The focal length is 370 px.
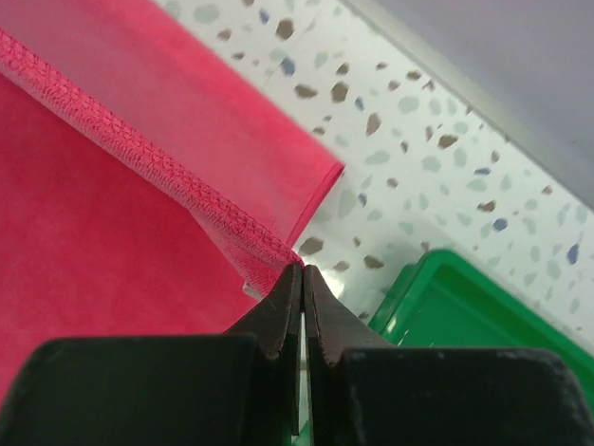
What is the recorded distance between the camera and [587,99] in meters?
0.316

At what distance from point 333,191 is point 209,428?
0.301 meters

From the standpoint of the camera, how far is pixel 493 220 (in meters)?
0.352

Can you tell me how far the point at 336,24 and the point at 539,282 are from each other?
313 millimetres

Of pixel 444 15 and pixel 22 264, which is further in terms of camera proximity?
pixel 444 15

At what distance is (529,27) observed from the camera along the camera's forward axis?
0.291 meters

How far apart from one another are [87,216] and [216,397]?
29.6cm

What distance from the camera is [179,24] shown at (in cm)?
30.6

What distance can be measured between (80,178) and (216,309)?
0.469 ft

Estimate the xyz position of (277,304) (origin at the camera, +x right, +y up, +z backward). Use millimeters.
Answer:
(-5, -22, -100)

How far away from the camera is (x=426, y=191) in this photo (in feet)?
1.118

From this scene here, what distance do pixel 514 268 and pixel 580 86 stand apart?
168 mm

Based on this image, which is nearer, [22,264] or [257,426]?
[257,426]

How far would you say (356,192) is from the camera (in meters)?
0.329

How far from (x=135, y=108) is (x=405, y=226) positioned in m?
0.243

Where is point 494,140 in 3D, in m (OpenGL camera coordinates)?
(0.191, 0.079, -0.355)

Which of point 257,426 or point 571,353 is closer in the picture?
point 257,426

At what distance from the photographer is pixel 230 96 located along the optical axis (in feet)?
0.972

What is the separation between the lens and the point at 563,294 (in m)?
0.363

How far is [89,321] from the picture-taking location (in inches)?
11.15

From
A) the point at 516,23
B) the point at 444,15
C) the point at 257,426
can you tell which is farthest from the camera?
the point at 444,15

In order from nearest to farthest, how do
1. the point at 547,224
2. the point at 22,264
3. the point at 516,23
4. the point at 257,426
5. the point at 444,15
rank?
1. the point at 257,426
2. the point at 22,264
3. the point at 516,23
4. the point at 444,15
5. the point at 547,224

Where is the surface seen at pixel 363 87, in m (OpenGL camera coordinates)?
(0.060, 0.121, -0.333)
